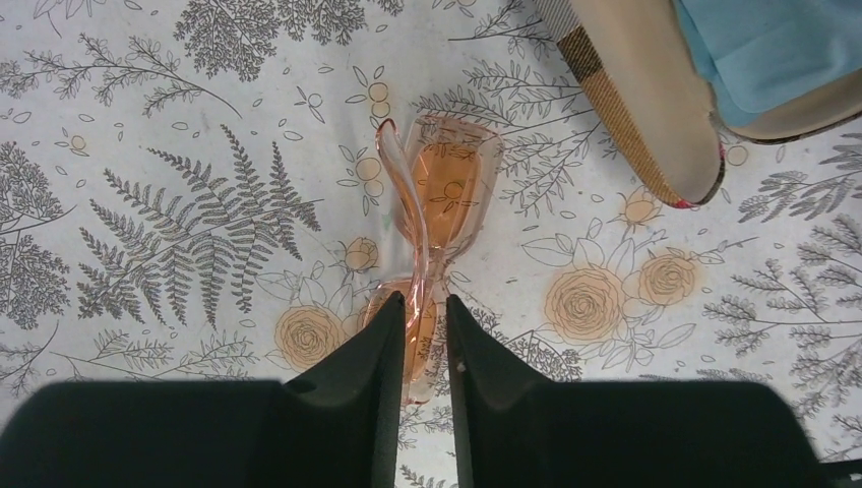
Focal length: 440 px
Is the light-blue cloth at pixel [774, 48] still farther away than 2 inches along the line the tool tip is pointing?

yes

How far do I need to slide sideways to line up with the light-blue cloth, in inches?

right 5.5 inches

